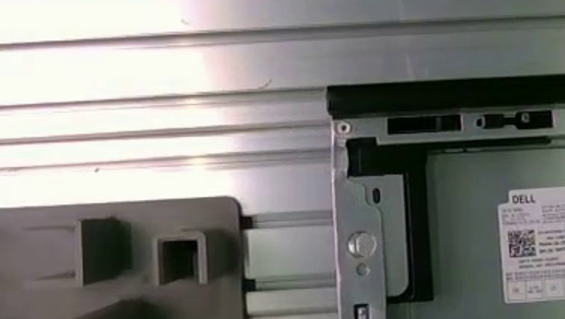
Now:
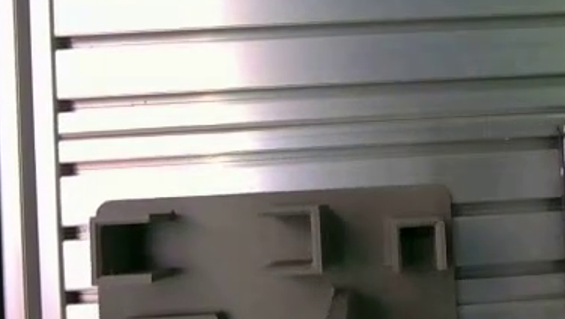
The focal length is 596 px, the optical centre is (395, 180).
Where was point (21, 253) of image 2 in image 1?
out of view
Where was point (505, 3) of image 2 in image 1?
[301, 16]
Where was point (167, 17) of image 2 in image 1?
out of view
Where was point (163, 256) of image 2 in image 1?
out of view
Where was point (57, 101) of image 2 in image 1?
out of view
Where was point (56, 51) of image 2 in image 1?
out of view
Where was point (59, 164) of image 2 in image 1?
out of view
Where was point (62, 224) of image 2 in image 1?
out of view
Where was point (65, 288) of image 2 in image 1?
out of view
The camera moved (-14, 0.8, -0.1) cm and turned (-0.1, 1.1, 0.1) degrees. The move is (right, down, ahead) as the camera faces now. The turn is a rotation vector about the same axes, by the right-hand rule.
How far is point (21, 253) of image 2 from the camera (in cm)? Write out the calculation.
Same point in image 1: out of view, so can't triangulate
Depth ≈ 36.7 cm
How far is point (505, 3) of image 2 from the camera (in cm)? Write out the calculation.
Same point in image 1: (301, 16)
Lens distortion: small
Without the rotation = (301, 16) rotated by (0.1, -1.1, -0.1) degrees = (289, 15)
Parallax in x = 289 − 505 = -216 px
Pixels from centre = 289 − 395 = -106 px
Depth = (focal length × move right − pixels from centre × move ahead) / parallax = (596 × (-14) − (-106) × (-0.1)) / (-216) = (-8344 − 10.6) / (-216) = -8354.6 / (-216) = 38.7 cm
